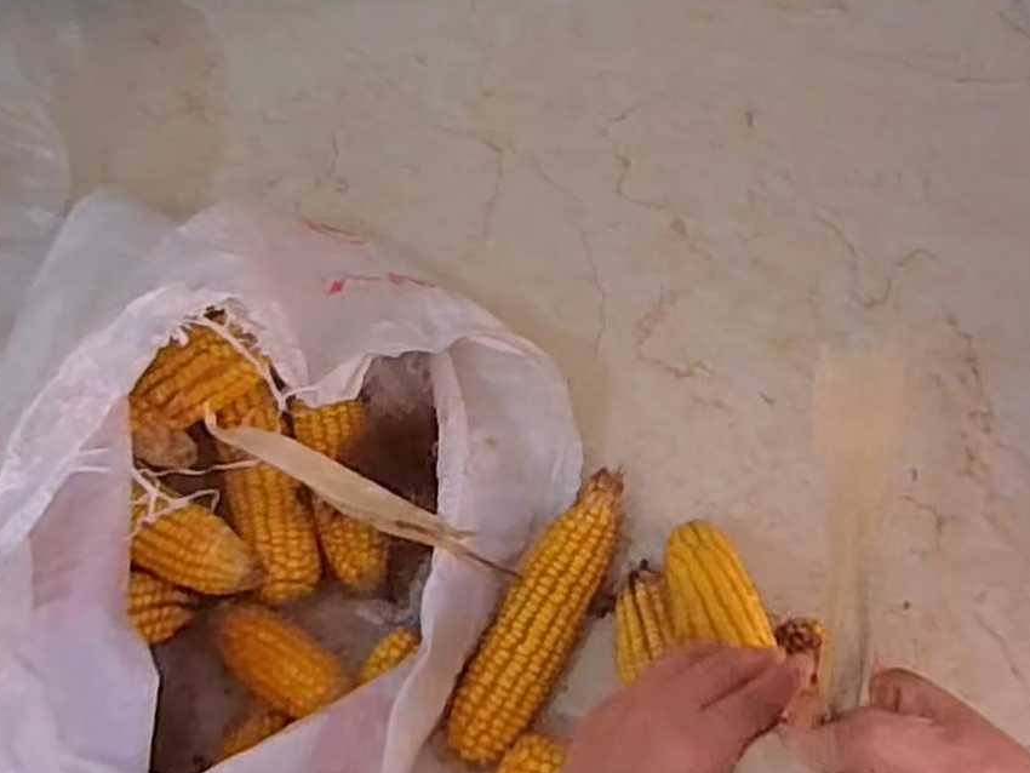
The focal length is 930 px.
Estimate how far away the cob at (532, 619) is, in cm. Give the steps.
Edge pixels: (617, 474), (464, 765)
Physical span ≈ 20.5 cm
Span in the image = √((617 − 464)² + (765 − 474)²) = 329 px
Distance = focal length × physical span ÷ span in the image = 930 × 20.5 ÷ 329 = 57.9 cm
